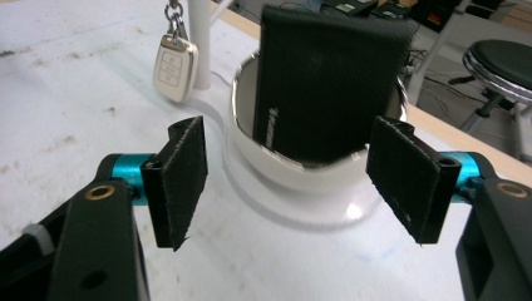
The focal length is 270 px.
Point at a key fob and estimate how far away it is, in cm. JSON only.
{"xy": [176, 63], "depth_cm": 26.1}
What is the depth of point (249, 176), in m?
0.24
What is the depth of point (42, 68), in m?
0.32
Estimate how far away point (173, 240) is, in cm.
8.0
